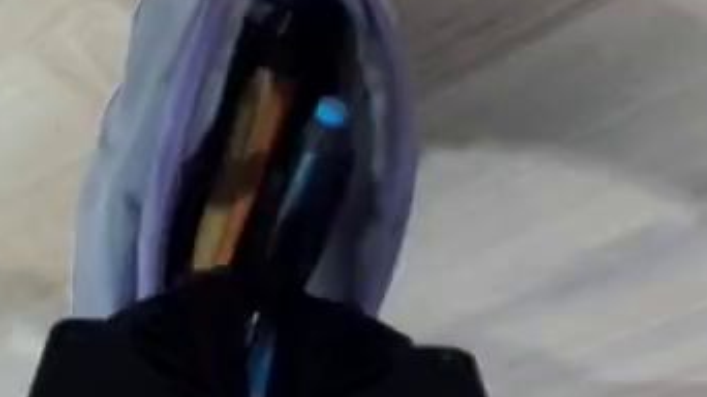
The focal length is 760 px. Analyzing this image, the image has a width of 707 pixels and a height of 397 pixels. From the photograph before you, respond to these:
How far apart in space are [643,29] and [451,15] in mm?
67

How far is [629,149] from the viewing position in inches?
12.13

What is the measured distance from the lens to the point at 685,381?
0.383m

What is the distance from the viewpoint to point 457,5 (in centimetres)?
27.0

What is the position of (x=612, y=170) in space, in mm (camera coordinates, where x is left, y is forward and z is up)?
(-100, 312, 10)

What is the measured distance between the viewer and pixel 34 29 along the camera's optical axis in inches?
10.28

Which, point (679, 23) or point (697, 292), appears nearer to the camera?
point (679, 23)

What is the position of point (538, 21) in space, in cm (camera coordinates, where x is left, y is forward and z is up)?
(-6.3, 27.6, 6.1)

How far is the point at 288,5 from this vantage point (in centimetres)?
21.3

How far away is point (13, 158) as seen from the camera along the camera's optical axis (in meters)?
0.287

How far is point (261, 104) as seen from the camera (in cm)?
20.9

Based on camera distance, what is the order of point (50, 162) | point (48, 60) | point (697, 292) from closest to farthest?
point (48, 60), point (50, 162), point (697, 292)

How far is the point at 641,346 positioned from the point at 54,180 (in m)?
0.274

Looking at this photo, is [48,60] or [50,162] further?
[50,162]

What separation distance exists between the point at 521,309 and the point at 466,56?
0.126 metres

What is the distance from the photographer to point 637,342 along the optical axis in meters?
0.365

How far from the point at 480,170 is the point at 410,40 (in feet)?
0.205

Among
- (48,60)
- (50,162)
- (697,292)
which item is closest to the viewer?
(48,60)

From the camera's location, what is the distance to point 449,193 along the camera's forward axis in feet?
1.026

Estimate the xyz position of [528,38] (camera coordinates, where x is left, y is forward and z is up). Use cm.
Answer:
(-6.0, 27.9, 5.6)

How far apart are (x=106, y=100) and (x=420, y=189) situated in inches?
5.03

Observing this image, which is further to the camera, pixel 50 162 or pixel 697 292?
pixel 697 292

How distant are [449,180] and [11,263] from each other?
0.190 meters
